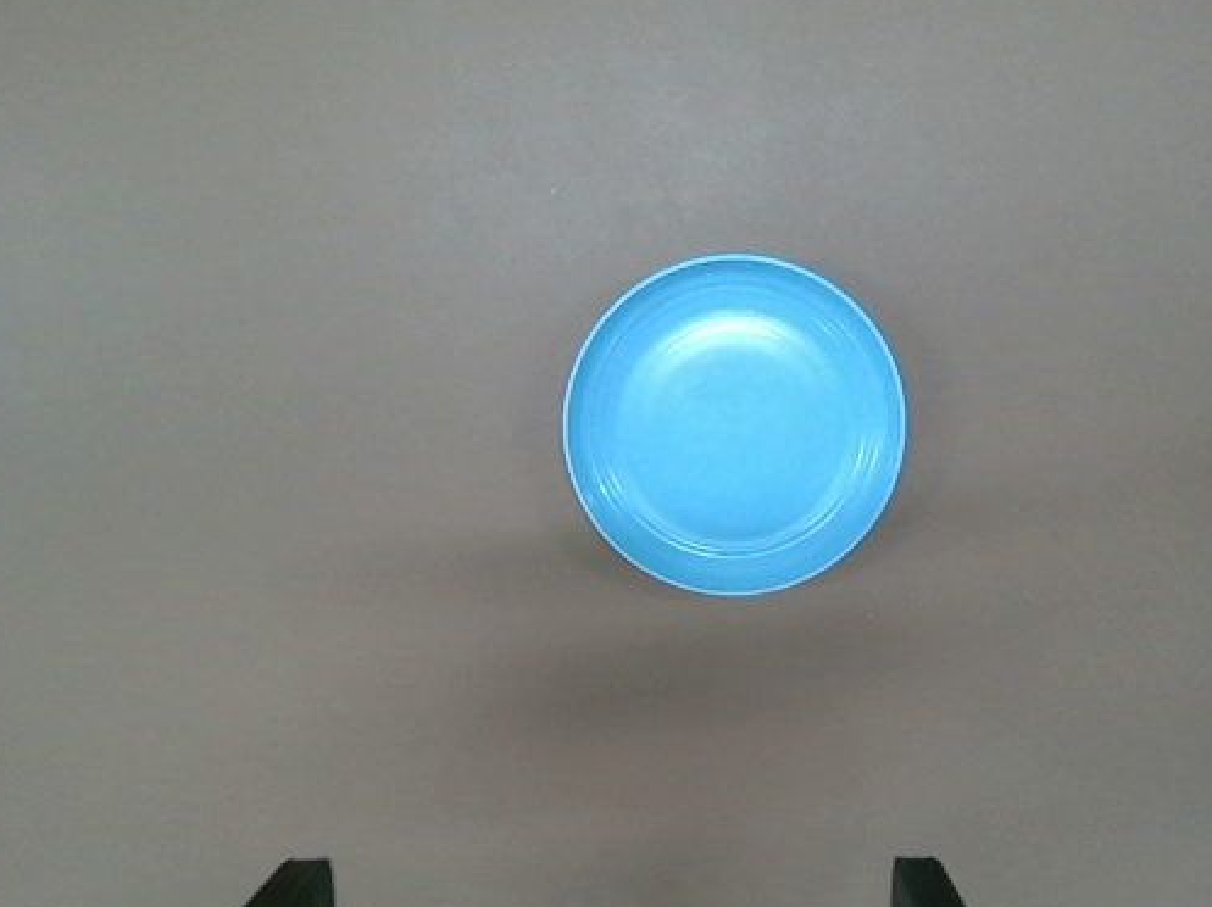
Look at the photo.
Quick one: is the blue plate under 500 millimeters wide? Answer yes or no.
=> Yes
